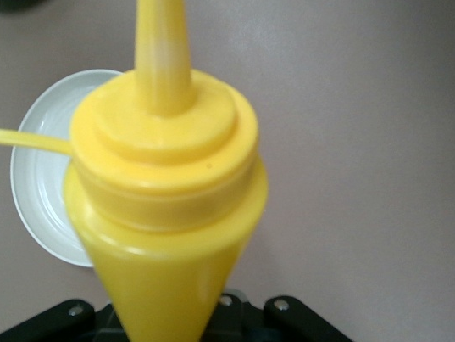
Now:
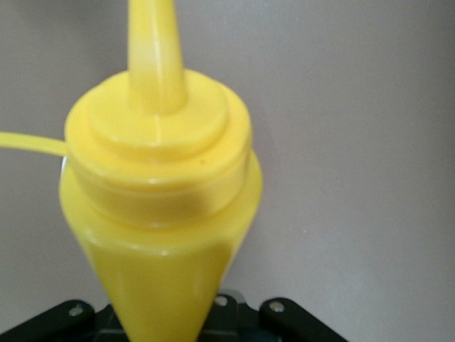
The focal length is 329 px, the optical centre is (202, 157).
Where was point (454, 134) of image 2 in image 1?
[423, 75]
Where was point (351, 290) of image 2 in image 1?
[337, 293]
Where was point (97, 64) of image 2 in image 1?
[58, 61]
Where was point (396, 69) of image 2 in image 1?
[334, 17]
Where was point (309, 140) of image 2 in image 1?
[253, 103]
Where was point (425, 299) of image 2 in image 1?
[452, 307]
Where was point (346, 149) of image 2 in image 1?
[296, 108]
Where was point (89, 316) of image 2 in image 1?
on the gripper
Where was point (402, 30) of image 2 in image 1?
out of view
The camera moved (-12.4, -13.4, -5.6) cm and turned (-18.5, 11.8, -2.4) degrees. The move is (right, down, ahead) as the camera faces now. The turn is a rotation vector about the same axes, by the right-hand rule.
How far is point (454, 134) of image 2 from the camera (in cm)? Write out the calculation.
Match in image 1: (423, 75)
Lens distortion: small
With the camera's turn undone = (423, 75) rotated by (18.5, -11.8, 2.4) degrees = (362, -26)
Parallax in y = -26 - 134 = -160 px
Pixels from centre = -26 - 157 = -183 px
Depth = (focal length * move down - pixels from centre * move ahead) / parallax = (329 * (-13.4) - (-183) * (-5.6)) / (-160) = (-4408.6 - 1024.8) / (-160) = -5433.4 / (-160) = 34.0 cm
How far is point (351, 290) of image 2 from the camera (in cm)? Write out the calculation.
Match in image 1: (337, 293)
Lens distortion: small
With the camera's turn undone = (337, 293) rotated by (18.5, -11.8, 2.4) degrees = (253, 179)
Parallax in y = 179 - 290 = -111 px
Pixels from centre = 179 - 157 = 22 px
Depth = (focal length * move down - pixels from centre * move ahead) / parallax = (329 * (-13.4) - 22 * (-5.6)) / (-111) = (-4408.6 - (-123.2)) / (-111) = -4285.4 / (-111) = 38.6 cm
